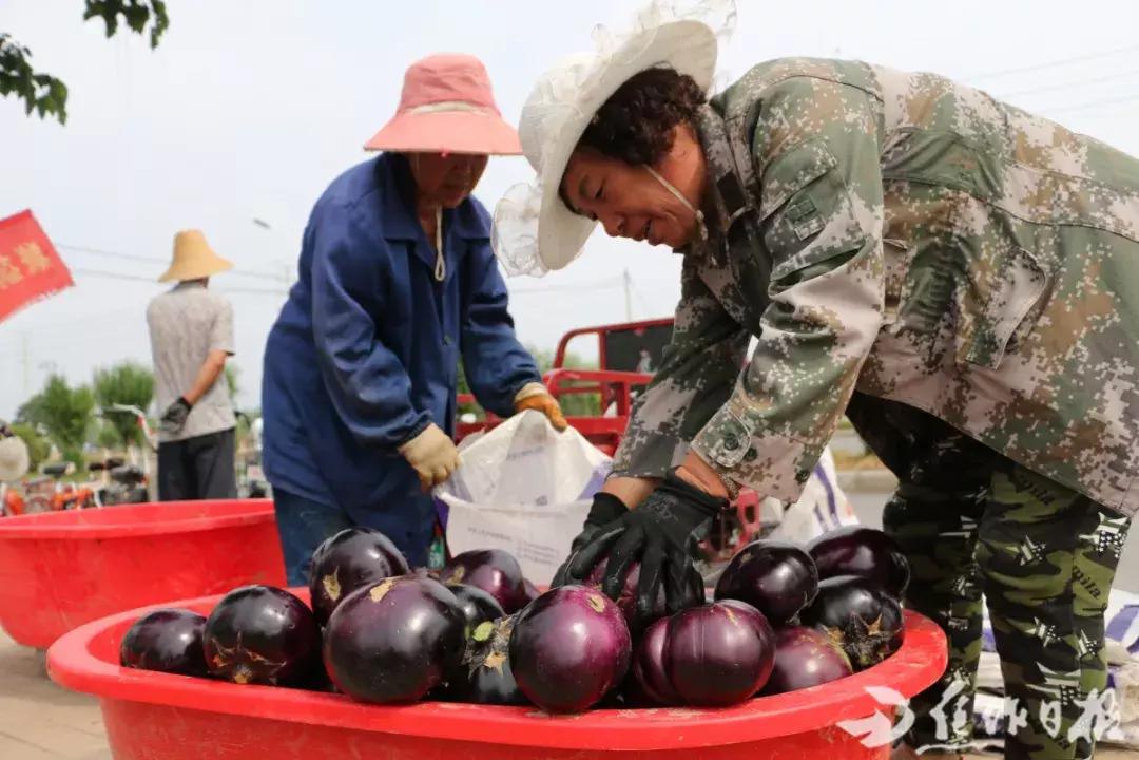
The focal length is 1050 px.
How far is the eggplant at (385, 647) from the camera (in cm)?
160.5
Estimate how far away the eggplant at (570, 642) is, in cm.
157.4
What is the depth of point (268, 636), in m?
1.767
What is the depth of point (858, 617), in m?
1.924
